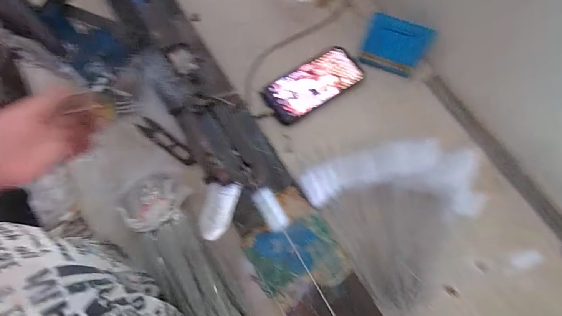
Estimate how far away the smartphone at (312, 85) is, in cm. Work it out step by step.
Edge pixels: (270, 109), (352, 58)
Actual span across the line of sight ≈ 16.3 cm
Span in pixels = √((352 − 270)² + (109 − 58)²) = 97 px
Focal length ≈ 280 px
Depth = focal length × actual span ÷ span in pixels = 280 × 16.3 ÷ 97 = 47.1 cm
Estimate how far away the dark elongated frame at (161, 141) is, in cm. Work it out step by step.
Edge pixels: (141, 119), (196, 163)
Actual span across the line of sight ≈ 11.1 cm
Span in pixels = √((196 − 141)² + (163 − 119)²) = 70 px
Depth = focal length × actual span ÷ span in pixels = 280 × 11.1 ÷ 70 = 44.4 cm
